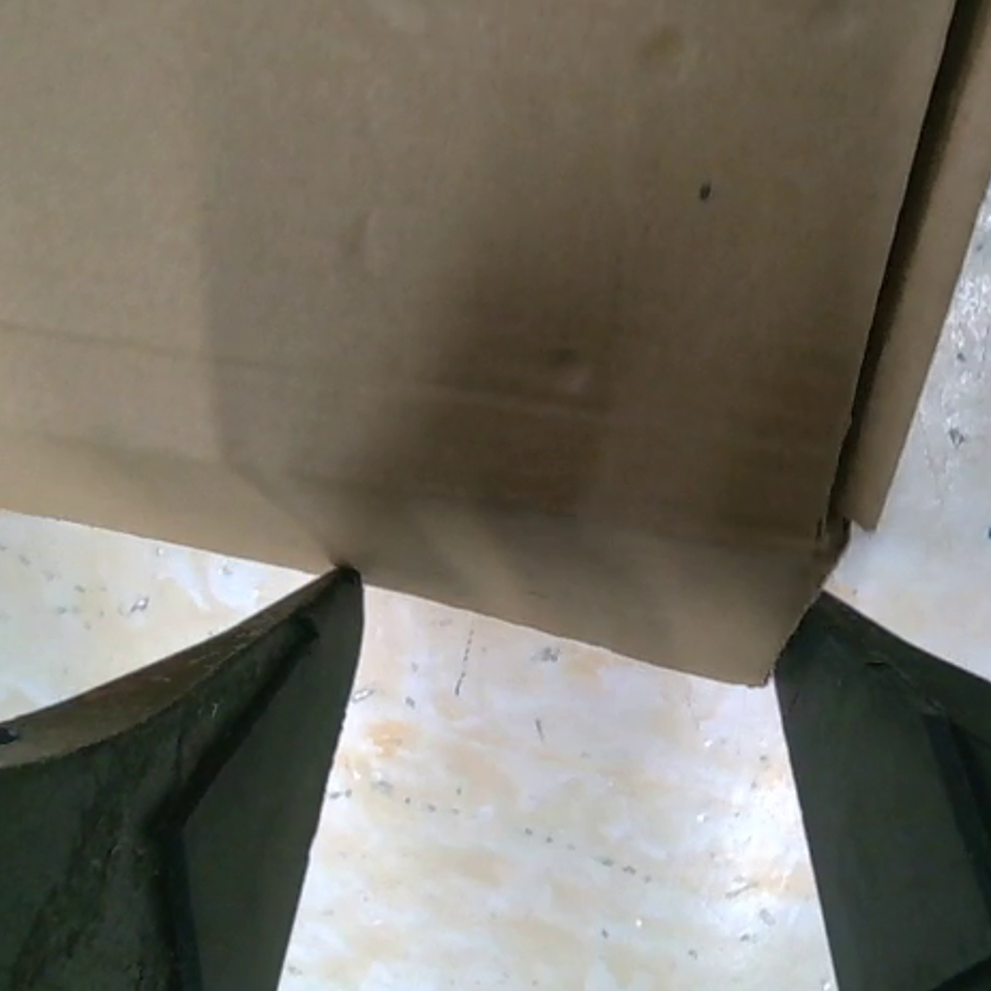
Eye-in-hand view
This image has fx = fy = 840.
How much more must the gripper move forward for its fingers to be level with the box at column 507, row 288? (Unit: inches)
0.6

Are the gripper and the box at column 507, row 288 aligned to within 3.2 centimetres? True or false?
false

